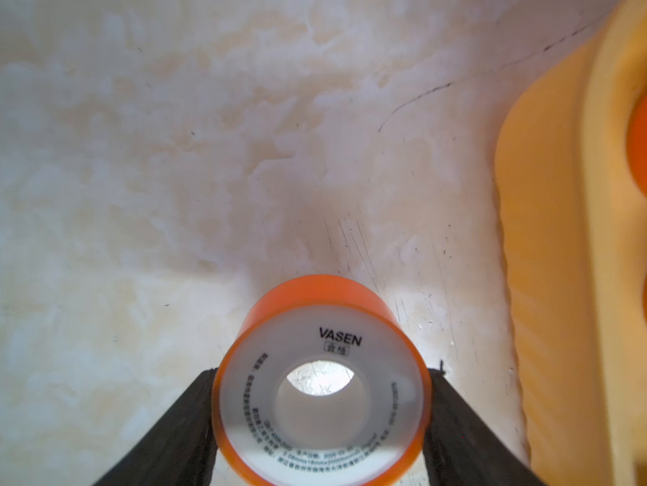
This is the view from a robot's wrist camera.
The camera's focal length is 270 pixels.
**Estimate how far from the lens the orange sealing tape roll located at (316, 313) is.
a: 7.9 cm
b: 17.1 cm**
a

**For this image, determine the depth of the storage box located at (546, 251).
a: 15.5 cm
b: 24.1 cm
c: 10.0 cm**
c

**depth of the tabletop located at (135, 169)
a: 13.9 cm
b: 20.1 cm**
a

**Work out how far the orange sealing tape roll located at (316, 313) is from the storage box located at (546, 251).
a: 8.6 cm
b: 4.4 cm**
a

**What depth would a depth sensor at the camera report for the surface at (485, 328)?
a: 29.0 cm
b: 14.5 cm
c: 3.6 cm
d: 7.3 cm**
b

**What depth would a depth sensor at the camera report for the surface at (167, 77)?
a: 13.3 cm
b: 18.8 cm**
a

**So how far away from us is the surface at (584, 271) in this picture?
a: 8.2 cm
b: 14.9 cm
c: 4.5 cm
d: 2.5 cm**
a

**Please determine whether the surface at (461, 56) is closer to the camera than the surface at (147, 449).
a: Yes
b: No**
b

